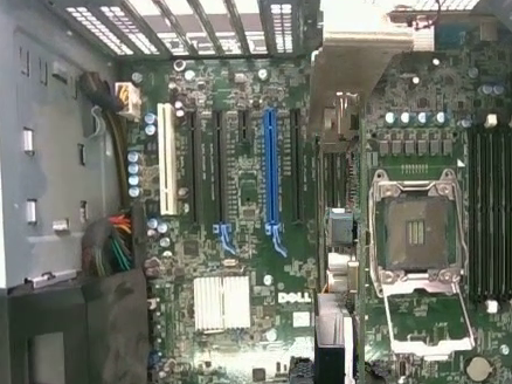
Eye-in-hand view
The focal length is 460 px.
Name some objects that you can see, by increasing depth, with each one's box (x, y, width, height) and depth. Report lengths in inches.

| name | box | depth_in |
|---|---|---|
| blue expansion slot | [263, 108, 25, 150] | 14.1 |
| black memory slot | [212, 111, 15, 111] | 14.3 |
| black memory slot | [185, 111, 18, 113] | 14.3 |
| black memory slot | [290, 109, 14, 113] | 14.5 |
| black memory slot | [498, 130, 13, 170] | 14.7 |
| black memory slot | [493, 130, 13, 169] | 14.7 |
| black memory slot | [468, 131, 12, 171] | 14.7 |
| black memory slot | [483, 130, 13, 167] | 14.7 |

